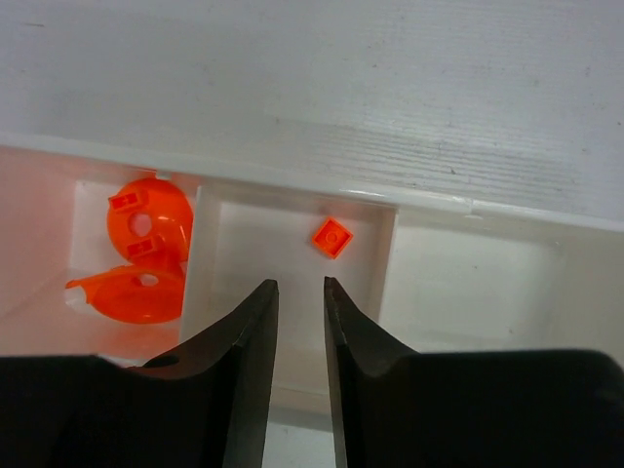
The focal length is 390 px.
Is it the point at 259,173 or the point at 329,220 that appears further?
the point at 329,220

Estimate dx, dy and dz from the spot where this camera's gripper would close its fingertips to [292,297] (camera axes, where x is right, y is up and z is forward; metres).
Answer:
(-0.006, -0.013, 0.055)

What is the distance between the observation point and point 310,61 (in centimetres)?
19.8

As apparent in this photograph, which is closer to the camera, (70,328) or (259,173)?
(259,173)

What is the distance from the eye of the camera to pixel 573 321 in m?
0.204

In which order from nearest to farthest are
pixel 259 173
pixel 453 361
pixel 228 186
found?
pixel 453 361 → pixel 259 173 → pixel 228 186

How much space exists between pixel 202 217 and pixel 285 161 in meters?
0.056

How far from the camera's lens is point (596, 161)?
19.8 centimetres

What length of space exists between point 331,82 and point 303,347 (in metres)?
0.141

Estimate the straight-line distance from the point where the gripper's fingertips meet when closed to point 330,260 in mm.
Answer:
55

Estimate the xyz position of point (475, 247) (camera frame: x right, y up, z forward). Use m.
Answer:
(0.085, -0.005, 0.202)

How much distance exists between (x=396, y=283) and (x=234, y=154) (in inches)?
4.29

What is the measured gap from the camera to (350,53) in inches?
7.76

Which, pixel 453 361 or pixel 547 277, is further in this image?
pixel 547 277

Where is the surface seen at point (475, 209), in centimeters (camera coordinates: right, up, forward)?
(6.0, 1.0, 14.2)

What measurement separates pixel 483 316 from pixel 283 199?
0.403ft

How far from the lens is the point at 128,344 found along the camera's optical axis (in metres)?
0.189

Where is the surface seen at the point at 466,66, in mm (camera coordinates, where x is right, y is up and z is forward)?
(78, 87, 196)

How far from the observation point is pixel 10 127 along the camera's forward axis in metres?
0.205

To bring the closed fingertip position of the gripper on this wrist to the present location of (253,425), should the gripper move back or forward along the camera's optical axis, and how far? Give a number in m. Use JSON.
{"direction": "back", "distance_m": 0.053}

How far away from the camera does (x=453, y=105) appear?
198 mm

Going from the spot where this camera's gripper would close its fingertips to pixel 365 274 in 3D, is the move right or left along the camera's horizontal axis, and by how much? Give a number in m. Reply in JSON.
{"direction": "right", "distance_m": 0.032}

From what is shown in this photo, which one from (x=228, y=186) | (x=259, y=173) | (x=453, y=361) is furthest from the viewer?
(x=228, y=186)

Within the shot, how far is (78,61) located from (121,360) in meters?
0.156

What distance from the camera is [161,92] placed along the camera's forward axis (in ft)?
0.660

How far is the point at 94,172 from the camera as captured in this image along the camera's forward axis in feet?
0.646

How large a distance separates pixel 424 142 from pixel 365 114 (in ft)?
0.112
